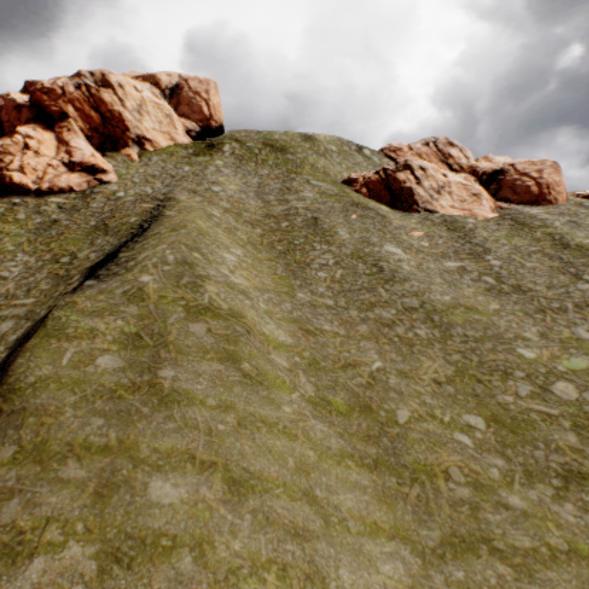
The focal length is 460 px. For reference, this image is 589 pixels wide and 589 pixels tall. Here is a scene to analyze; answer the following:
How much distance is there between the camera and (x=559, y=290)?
32.4 meters

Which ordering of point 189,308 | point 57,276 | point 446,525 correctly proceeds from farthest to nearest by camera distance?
point 57,276, point 189,308, point 446,525

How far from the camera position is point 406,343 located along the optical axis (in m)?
27.3

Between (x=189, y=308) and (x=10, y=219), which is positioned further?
(x=10, y=219)

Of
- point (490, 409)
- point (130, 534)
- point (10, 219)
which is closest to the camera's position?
point (130, 534)

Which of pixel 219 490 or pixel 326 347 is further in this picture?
pixel 326 347

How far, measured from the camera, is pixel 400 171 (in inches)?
2057

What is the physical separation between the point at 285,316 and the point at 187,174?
3214 cm

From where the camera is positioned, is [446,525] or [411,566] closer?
[411,566]

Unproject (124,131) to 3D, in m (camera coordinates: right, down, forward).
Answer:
(-21.60, -20.89, 57.79)

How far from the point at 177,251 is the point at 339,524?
19.3 m

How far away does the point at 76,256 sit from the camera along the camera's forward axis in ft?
124

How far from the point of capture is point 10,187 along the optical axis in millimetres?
48123

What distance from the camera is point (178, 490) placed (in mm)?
14987

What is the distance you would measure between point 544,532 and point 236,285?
19.7m

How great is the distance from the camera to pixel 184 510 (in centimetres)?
1432

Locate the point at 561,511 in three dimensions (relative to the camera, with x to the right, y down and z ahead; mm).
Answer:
(10281, 8298, 17630)

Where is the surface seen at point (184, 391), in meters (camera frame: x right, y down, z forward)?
(-4.55, 4.00, 19.32)

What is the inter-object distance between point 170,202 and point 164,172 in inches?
450

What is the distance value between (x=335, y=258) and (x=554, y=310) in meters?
16.1

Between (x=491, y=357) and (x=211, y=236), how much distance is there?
825 inches

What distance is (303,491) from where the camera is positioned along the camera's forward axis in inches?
647

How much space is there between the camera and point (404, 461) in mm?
19484
